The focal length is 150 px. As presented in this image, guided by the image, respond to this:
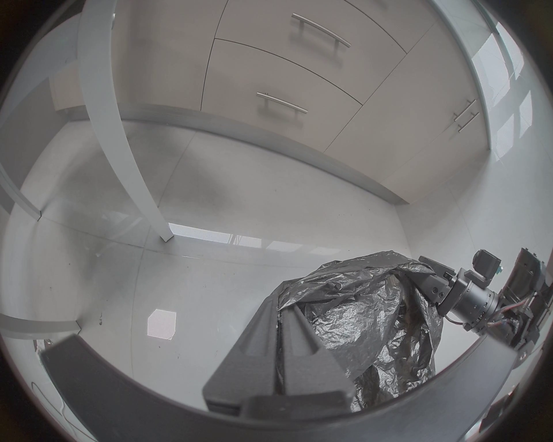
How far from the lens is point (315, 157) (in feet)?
1.981

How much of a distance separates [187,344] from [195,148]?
555 mm

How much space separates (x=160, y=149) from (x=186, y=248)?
1.150ft

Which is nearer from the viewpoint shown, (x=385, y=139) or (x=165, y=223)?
(x=165, y=223)

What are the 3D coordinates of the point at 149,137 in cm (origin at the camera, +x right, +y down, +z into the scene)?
(-44.4, -29.6, 38.2)

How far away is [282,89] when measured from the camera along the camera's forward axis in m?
0.329

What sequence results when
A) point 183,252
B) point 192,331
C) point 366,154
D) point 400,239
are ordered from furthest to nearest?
point 400,239, point 366,154, point 183,252, point 192,331

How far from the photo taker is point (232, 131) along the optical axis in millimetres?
503

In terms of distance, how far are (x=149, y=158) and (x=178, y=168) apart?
11.1 centimetres

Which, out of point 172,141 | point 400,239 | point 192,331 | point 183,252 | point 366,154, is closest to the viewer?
point 192,331

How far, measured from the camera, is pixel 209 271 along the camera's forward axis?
0.308 meters

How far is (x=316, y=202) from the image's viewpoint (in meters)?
0.550

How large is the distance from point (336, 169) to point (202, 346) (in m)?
0.795

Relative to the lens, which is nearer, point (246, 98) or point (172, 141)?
point (246, 98)

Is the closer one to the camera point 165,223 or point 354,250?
point 165,223

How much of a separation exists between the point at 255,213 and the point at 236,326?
0.291 metres

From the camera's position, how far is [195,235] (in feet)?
1.083

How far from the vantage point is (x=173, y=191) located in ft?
1.150

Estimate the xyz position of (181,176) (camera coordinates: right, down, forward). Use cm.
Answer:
(-27.1, -13.0, 37.7)

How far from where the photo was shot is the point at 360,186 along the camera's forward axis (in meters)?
0.763

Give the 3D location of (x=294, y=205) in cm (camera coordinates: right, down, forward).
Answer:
(6.4, -5.6, 50.0)

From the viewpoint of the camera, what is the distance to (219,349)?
24.0 centimetres

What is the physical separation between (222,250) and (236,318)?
15.8cm
